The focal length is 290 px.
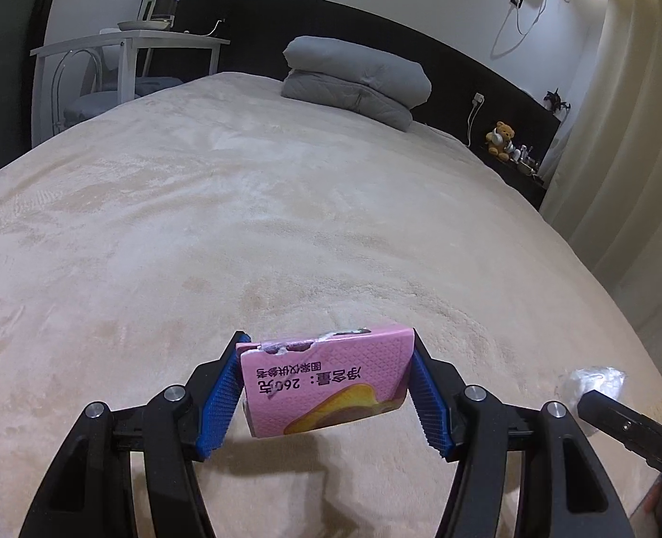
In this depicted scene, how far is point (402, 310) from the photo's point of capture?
27.9 cm

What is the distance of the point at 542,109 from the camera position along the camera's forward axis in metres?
1.496

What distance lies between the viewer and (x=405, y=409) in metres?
0.198

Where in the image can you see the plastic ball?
[595,382]

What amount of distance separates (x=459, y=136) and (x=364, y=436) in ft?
6.409

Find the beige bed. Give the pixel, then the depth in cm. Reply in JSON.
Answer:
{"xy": [230, 232], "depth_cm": 28.3}

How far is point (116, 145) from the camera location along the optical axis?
356mm

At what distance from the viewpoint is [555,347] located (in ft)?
1.004

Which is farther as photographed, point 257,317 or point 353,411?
point 257,317

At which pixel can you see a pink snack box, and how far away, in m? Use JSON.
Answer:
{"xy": [325, 382], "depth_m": 0.095}

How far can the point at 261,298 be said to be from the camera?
0.237 metres

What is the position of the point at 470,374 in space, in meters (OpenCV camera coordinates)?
(0.129, 0.098, 0.238)

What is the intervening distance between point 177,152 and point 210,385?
0.437 m

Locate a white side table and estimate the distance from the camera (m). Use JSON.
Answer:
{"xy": [126, 69], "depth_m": 0.579}

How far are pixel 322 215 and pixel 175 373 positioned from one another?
25.1 centimetres

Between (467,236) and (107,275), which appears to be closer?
(107,275)

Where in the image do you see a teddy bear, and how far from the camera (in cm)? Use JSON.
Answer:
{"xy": [501, 136], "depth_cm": 156.6}

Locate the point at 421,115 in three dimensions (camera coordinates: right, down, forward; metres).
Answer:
(0.563, -0.945, 1.586)

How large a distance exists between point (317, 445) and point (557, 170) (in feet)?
6.938

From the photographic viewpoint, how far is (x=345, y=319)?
25.0 centimetres

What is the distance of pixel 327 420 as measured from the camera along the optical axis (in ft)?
0.324

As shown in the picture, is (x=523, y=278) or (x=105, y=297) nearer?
(x=105, y=297)
